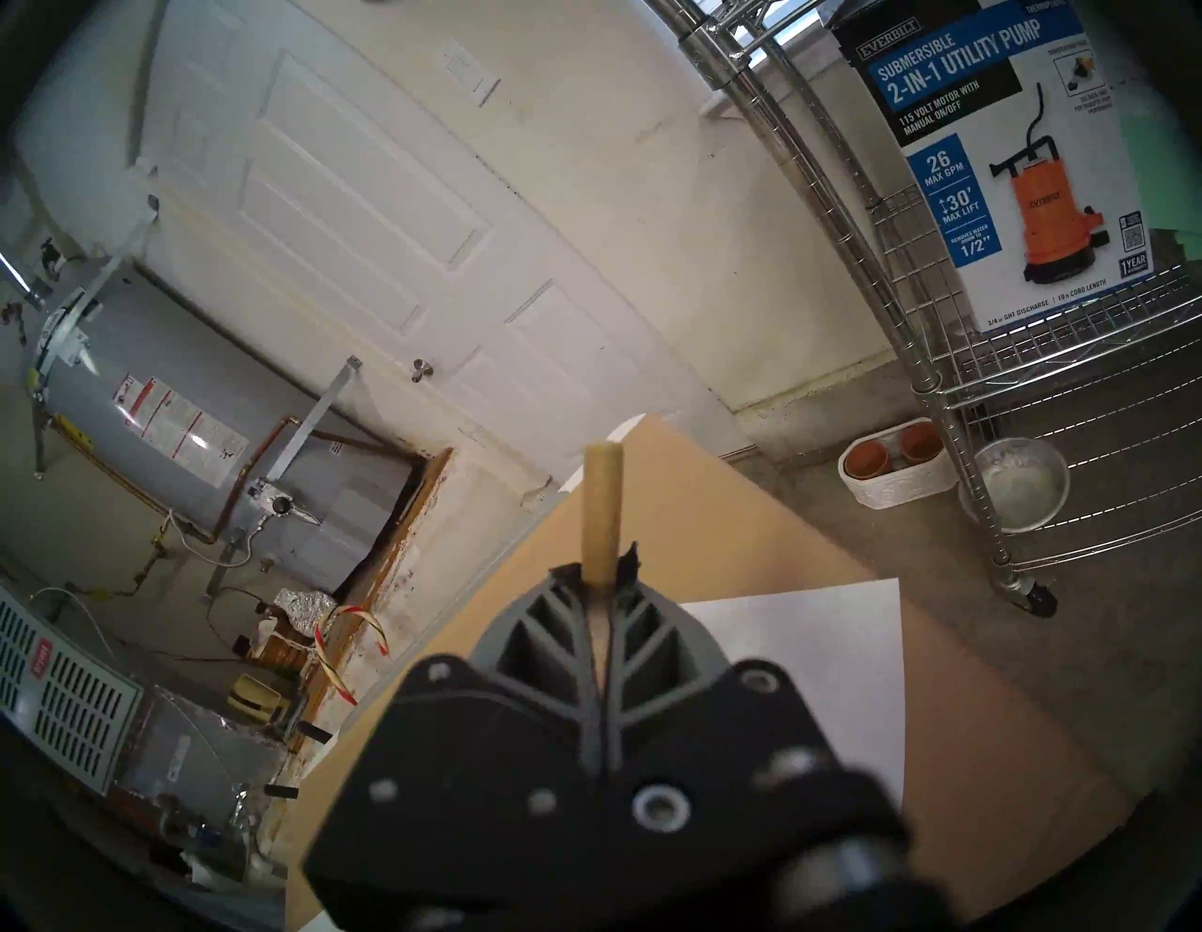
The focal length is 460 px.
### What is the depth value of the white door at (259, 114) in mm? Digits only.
897

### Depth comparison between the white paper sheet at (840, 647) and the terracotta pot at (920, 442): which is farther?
terracotta pot

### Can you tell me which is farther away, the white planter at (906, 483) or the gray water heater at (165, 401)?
gray water heater

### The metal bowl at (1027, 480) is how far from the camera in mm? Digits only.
638

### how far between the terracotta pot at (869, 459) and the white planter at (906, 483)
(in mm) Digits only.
113

